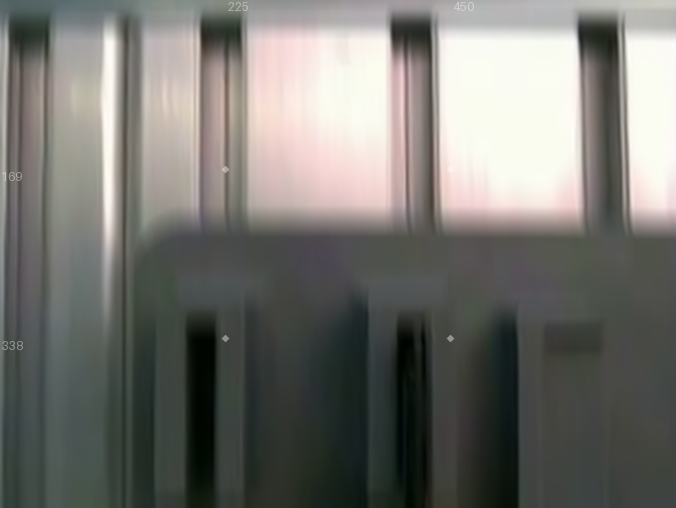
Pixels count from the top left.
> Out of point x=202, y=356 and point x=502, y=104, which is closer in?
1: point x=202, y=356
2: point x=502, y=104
1
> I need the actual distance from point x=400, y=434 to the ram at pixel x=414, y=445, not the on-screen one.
4mm
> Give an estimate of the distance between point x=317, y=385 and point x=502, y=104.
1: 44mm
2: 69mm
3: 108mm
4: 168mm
2
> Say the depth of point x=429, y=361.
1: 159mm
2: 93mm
1
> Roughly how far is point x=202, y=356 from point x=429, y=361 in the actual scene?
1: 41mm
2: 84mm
1
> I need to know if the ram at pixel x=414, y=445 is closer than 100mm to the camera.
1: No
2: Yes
1
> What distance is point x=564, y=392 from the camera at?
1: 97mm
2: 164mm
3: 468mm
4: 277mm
2
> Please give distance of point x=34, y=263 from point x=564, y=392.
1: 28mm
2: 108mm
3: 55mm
2
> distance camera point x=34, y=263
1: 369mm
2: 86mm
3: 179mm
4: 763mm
3
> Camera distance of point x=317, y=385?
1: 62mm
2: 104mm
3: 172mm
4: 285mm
3
